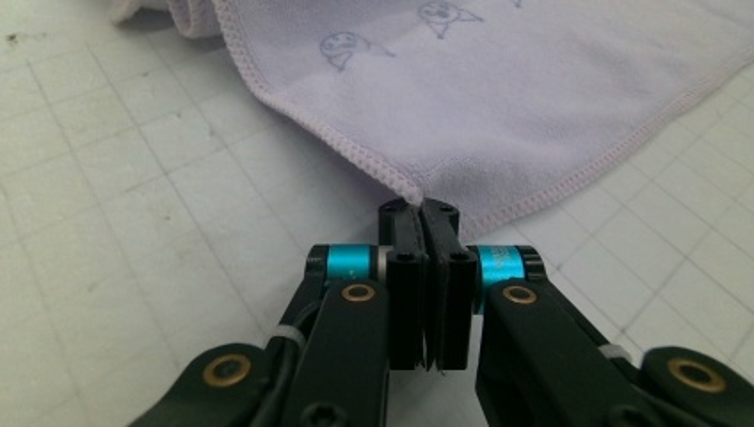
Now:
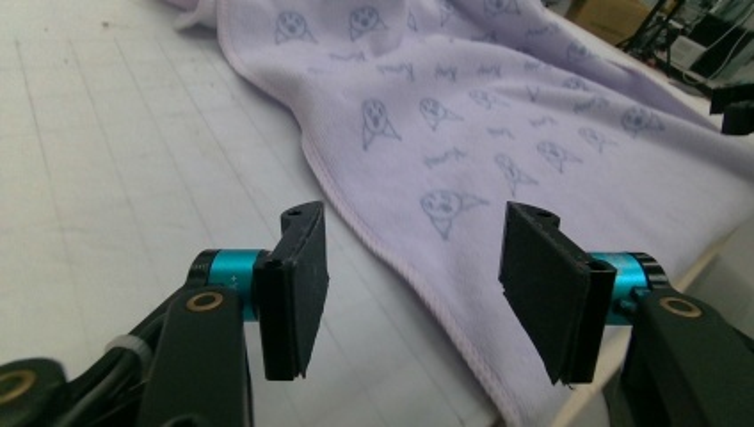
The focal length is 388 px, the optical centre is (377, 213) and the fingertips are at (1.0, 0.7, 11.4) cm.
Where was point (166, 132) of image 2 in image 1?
[121, 228]
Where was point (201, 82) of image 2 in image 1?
[163, 114]
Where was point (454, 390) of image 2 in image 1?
out of view
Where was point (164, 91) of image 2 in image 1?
[110, 146]
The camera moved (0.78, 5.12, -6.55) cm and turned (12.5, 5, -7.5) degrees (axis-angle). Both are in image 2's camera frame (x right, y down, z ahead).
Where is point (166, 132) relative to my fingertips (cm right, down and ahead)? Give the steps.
In image 1: (121, 228)
Lens distortion: small
Corrected for the turn = (121, 228) rotated by (-12.5, -5, 7.5) degrees = (57, 279)
Parallax in y = 279 - 132 = 147 px
Pixels from centre = 279 - 213 = 66 px
Depth = (focal length · move down - pixels from centre · move ahead) / parallax = (388 · 5.12 - 66 · (-6.55)) / 147 = (1986.56 - (-432.3)) / 147 = 2418.86 / 147 = 16.5 cm
Right of the camera = (x - centre x) · depth / focal length = (166 - 377) · 16.5 / 388 = -9.0 cm
Down from the camera = (y - centre y) · depth / focal length = (132 - 213) · 16.5 / 388 = -3.4 cm
From the fingertips = (right, down, depth) - fingertips = (-9.0, -3.4, 16.5) - (1.0, 0.7, 11.4) = (-10.0, -4.1, 5.1) cm
If I closed now, would that point be between the fingertips? no
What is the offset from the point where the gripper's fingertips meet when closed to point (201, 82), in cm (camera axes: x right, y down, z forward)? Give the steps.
In image 1: (163, 114)
Lens distortion: small
Corrected for the turn = (163, 114) rotated by (-12.5, -5, 7.5) degrees = (136, 168)
Parallax in y = 168 - 82 = 86 px
Pixels from centre = 168 - 213 = -45 px
Depth = (focal length · move down - pixels from centre · move ahead) / parallax = (388 · 5.12 - (-45) · (-6.55)) / 86 = (1986.56 - 294.75) / 86 = 1691.81 / 86 = 19.7 cm
Right of the camera = (x - centre x) · depth / focal length = (201 - 377) · 19.7 / 388 = -8.9 cm
Down from the camera = (y - centre y) · depth / focal length = (82 - 213) · 19.7 / 388 = -6.7 cm
From the fingertips = (right, down, depth) - fingertips = (-8.9, -6.7, 19.7) - (1.0, 0.7, 11.4) = (-9.9, -7.4, 8.3) cm
If I closed now, would that point be between the fingertips? no
